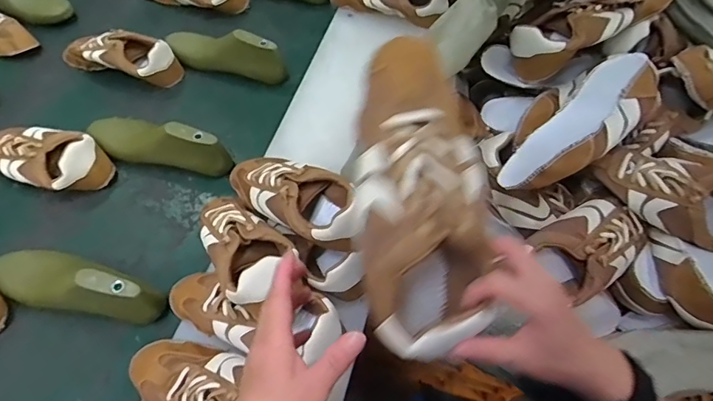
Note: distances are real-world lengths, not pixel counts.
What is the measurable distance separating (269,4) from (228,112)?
331 millimetres

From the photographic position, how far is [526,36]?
25.42 inches

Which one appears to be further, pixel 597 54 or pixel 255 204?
pixel 597 54

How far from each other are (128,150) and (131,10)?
1.602 feet

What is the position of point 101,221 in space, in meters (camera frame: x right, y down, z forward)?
(-0.425, 0.035, 0.744)

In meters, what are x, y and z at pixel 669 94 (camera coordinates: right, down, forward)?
(0.486, -0.165, 0.694)

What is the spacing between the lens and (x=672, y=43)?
0.687 meters

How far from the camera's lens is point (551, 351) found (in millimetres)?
326

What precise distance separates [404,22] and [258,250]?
22.79 inches

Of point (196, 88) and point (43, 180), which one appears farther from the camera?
point (196, 88)

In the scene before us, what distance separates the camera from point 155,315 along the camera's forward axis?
64.0cm

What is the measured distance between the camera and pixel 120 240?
0.731 meters

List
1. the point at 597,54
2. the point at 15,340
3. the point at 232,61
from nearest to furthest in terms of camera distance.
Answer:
the point at 15,340 → the point at 597,54 → the point at 232,61

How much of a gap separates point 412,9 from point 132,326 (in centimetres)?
75.3

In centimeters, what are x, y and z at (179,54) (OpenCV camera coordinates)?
(-35.2, -29.0, 88.8)

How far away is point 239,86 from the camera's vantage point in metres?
0.882

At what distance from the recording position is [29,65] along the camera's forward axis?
91.0 cm

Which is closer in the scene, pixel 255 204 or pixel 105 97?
pixel 255 204

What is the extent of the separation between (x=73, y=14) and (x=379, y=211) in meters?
1.018

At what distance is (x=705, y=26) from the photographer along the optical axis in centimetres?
65.8

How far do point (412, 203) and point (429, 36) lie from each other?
35.2 centimetres

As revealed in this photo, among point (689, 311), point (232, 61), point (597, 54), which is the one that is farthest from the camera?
point (232, 61)

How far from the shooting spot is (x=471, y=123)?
68.8cm
